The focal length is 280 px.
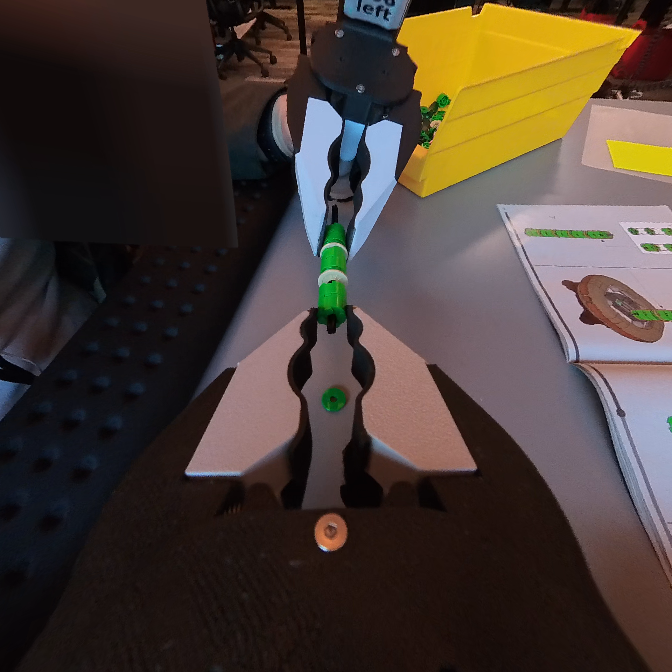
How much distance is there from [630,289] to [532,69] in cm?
21.4

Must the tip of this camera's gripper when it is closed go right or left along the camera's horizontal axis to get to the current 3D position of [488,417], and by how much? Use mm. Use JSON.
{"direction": "right", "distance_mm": 43}

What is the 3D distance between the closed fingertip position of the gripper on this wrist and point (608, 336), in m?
0.210

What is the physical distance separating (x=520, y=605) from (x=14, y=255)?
357 mm

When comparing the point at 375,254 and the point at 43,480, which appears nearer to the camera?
the point at 43,480

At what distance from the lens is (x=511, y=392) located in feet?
0.628

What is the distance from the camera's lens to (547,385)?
0.194 metres

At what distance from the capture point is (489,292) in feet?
0.791

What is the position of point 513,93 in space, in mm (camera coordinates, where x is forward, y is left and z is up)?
(265, -167, 228)

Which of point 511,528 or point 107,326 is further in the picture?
point 107,326

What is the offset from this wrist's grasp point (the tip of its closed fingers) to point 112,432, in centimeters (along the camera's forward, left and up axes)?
(0.7, 12.6, -6.8)

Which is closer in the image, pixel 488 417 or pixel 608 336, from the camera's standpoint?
pixel 488 417

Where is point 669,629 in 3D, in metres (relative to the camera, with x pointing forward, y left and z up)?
(0.128, -0.151, -0.133)

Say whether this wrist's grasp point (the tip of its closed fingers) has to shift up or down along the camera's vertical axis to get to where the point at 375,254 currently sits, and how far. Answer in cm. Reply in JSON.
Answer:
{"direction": "up", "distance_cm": 6.4}

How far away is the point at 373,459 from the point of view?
0.071 metres

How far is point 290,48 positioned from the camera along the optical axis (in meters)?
3.108

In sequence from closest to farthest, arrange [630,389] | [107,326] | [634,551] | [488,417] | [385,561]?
1. [385,561]
2. [488,417]
3. [634,551]
4. [630,389]
5. [107,326]

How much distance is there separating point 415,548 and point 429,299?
0.695 feet

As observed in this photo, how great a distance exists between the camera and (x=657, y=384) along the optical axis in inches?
7.00

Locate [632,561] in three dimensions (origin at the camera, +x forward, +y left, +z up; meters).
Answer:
(0.141, -0.149, -0.113)

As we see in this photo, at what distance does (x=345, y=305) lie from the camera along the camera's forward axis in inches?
5.81

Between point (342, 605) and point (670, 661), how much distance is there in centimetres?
19.4

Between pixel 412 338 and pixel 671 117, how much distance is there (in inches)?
23.16

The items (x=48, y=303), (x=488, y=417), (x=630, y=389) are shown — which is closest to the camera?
(x=488, y=417)

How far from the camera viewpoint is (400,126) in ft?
0.638

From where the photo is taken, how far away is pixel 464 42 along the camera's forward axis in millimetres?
412

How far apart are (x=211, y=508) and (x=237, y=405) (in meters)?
0.028
